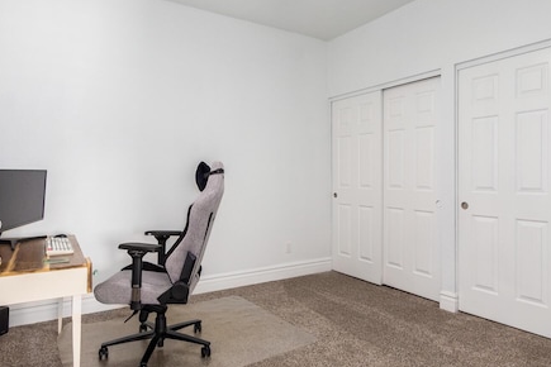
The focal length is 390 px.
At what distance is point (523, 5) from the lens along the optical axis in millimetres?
2804

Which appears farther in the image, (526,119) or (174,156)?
(174,156)

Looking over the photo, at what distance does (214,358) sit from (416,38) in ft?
10.4

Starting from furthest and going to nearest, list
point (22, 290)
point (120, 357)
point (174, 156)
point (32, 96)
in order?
point (174, 156)
point (32, 96)
point (120, 357)
point (22, 290)

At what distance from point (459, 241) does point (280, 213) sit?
1832 mm

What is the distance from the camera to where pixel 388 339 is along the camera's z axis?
268 centimetres

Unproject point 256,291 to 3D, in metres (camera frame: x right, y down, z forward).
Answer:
(-0.19, 1.08, 3.83)

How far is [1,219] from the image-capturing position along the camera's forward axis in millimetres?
2368

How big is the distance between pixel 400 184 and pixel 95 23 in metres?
3.13

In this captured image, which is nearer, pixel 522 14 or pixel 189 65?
pixel 522 14

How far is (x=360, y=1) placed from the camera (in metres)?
3.61

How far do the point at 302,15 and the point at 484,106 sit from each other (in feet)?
6.41

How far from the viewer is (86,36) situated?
323cm

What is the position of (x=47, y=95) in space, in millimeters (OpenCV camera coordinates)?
(-1815, -699, 3083)

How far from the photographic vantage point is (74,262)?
6.28 ft

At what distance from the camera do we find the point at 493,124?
9.98ft

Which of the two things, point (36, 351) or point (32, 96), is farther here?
point (32, 96)

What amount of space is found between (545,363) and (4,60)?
13.9 feet

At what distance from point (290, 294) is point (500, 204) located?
1984 mm

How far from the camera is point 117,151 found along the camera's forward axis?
11.0ft

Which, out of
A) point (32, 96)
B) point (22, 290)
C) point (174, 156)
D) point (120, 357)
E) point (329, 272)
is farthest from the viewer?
point (329, 272)

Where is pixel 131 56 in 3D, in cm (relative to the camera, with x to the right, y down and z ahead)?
(-127, -112, 342)

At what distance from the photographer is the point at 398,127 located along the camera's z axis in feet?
12.7
